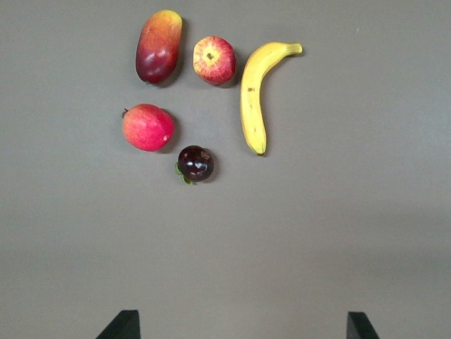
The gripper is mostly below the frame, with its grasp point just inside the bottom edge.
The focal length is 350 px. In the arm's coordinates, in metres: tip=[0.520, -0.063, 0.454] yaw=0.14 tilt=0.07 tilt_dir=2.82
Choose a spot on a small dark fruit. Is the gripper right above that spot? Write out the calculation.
Small dark fruit: at (194, 165)
Going straight down, the gripper lands at: (276, 217)
Error right in the image ≈ -0.132 m
Error up in the image ≈ 0.091 m
Image right, in the arm's axes = (cos(yaw), sin(yaw)) = (cos(0.14), sin(0.14)) = (0.990, 0.140)
Image up, in the arm's axes = (-sin(yaw), cos(yaw)) = (-0.140, 0.990)
Move = error right * image right + error up * image up = -0.132 * (0.990, 0.140) + 0.091 * (-0.140, 0.990) = (-0.143, 0.072) m
New position = tip + move = (0.520, -0.063) + (-0.143, 0.072) = (0.377, 0.009) m
Length of the move = sqrt((-0.143)^2 + 0.072^2) = 0.160 m
Lined up (within 0.02 m)? 0.160 >= 0.02, so no
